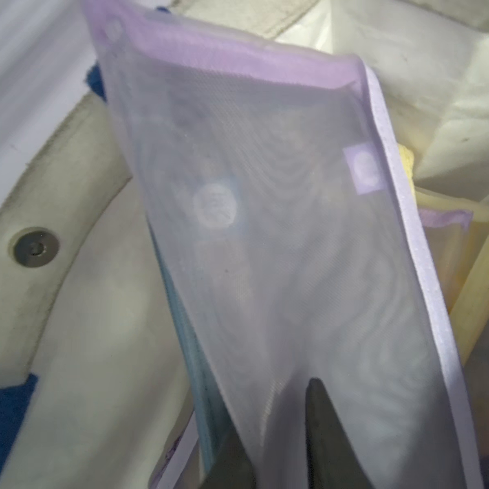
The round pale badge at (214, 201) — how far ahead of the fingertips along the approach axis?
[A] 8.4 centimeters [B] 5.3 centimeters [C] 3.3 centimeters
C

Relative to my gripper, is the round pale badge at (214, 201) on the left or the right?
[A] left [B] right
A

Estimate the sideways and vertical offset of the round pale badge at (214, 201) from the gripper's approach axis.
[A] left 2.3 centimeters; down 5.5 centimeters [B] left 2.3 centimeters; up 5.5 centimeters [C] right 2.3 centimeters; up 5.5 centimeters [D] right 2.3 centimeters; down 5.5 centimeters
B

